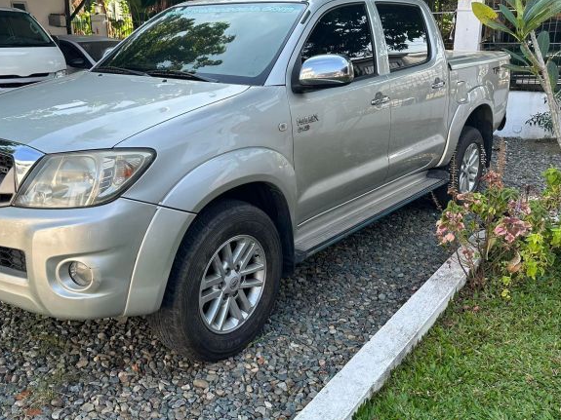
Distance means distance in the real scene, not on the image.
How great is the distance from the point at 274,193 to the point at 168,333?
0.94m

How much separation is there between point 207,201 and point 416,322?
1.37m

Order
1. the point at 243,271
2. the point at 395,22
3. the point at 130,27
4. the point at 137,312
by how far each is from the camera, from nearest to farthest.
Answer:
1. the point at 137,312
2. the point at 243,271
3. the point at 395,22
4. the point at 130,27

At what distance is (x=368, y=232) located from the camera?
4954 mm

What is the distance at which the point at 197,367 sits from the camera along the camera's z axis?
305 centimetres

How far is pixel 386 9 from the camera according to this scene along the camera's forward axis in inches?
175

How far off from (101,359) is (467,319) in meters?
2.05

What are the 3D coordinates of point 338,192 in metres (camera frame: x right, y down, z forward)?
(0.36, -0.11, 3.74)

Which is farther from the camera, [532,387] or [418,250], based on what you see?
[418,250]

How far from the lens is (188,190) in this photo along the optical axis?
2609 mm

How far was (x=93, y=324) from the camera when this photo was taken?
3392 mm

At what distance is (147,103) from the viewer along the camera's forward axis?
2.91 metres

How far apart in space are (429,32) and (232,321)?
3148 millimetres

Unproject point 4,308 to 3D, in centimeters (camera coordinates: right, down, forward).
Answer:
(-170, 61, 351)

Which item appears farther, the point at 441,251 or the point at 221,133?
the point at 441,251

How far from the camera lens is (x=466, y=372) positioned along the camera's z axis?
9.70 feet

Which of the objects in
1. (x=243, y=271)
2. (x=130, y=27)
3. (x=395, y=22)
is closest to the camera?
(x=243, y=271)

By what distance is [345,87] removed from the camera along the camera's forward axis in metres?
3.69

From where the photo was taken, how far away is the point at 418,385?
2.86m

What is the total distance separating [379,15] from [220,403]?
2.97 metres

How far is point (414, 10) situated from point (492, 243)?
2182 mm

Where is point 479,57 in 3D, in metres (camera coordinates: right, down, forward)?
(1.93, -1.49, 5.75)

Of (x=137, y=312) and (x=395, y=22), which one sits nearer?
(x=137, y=312)
